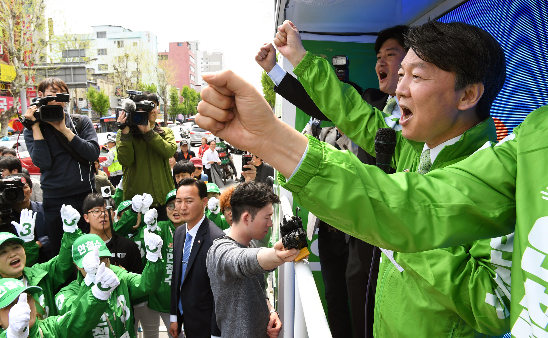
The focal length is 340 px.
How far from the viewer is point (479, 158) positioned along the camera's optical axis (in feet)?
2.73

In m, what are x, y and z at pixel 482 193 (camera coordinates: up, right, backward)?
(-0.06, 0.48, -0.79)

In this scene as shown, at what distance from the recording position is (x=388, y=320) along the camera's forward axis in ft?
4.17

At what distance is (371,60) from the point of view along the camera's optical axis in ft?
10.1

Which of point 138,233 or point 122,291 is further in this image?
point 138,233

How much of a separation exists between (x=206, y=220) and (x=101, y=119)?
3363 centimetres

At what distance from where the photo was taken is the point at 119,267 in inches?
117

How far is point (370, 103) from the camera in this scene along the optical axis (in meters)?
2.29

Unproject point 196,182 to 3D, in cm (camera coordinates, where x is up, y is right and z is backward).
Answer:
(-13, -72, -320)

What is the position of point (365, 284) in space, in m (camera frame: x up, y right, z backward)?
(-0.70, 0.56, -2.10)

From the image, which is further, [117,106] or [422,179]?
[117,106]

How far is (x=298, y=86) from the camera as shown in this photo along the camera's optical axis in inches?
84.6

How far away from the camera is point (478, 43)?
1026 millimetres

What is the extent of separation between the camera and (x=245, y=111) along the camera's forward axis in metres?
0.85

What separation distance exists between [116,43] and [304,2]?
7476 centimetres

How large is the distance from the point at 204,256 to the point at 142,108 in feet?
6.54

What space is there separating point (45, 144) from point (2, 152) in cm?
437

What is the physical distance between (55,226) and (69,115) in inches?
46.4

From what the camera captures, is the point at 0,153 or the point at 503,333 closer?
the point at 503,333

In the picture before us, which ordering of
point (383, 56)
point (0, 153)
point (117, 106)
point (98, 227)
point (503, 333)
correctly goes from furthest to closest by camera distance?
1. point (0, 153)
2. point (117, 106)
3. point (98, 227)
4. point (383, 56)
5. point (503, 333)

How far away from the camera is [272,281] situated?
452cm

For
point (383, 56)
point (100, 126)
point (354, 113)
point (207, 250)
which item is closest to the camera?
point (354, 113)

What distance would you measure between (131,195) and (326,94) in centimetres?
300
